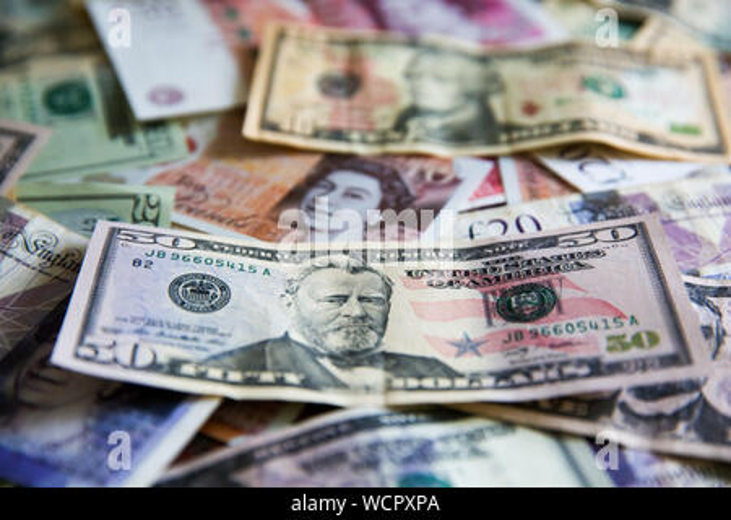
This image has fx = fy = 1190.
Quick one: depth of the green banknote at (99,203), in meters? 0.357 meters
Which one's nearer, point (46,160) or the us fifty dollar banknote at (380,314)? the us fifty dollar banknote at (380,314)
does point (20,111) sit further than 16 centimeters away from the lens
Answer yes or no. yes
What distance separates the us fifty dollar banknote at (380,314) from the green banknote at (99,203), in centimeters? 9.7 centimeters
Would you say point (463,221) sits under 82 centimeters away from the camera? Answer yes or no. yes
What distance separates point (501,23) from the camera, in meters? 0.437 meters
